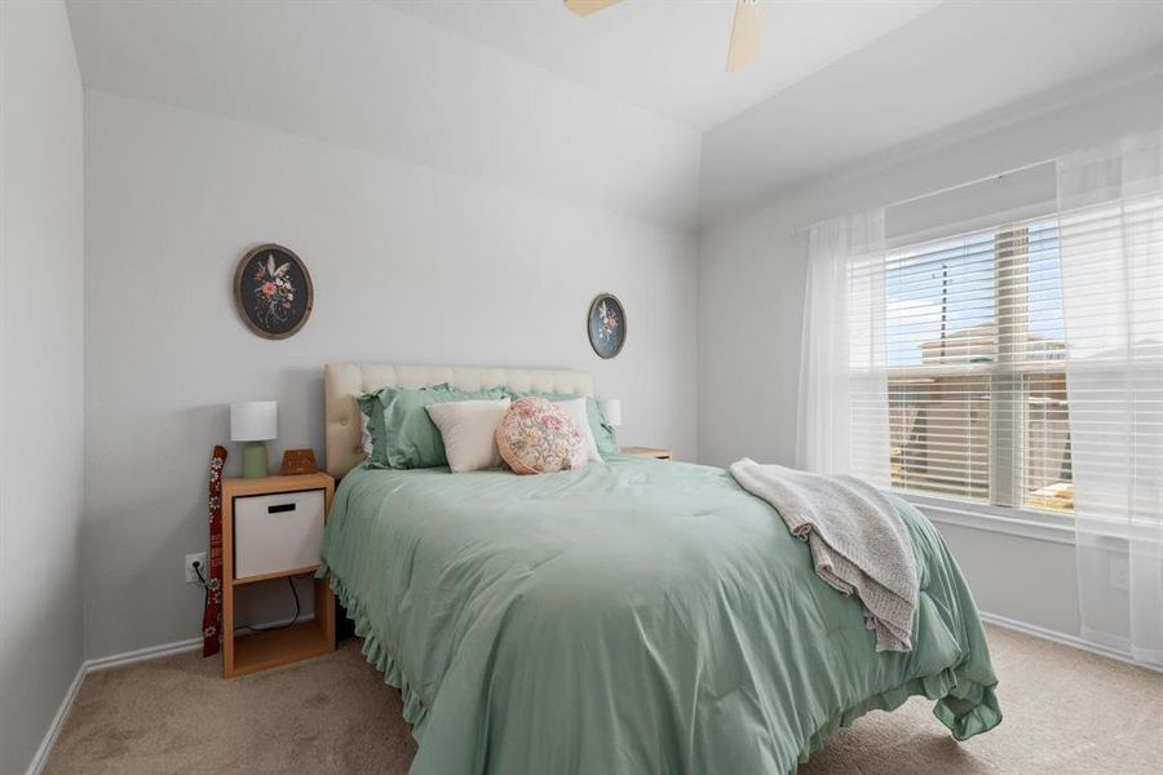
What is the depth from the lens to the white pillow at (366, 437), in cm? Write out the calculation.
Opposite edges: (363, 412), (368, 457)
True size across the line of sight ≈ 21.7 cm
Size in the image = √((368 − 363)² + (457 − 412)²) = 45 px
Focal length ≈ 550 px
Distance = focal length × true size / size in the image = 550 × 21.7 / 45 = 265.2 cm
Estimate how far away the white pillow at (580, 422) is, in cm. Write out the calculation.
Opposite edges: (568, 398), (585, 464)
True size across the line of sight ≈ 36.0 cm
Size in the image = √((585 − 568)² + (464 − 398)²) = 68 px
Distance = focal length × true size / size in the image = 550 × 36.0 / 68 = 291.2 cm
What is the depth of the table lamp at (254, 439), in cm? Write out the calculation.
Opposite edges: (253, 400), (253, 478)
True size across the line of sight ≈ 34.0 cm
Size in the image = 478 − 400 = 78 px
Distance = focal length × true size / size in the image = 550 × 34.0 / 78 = 239.7 cm
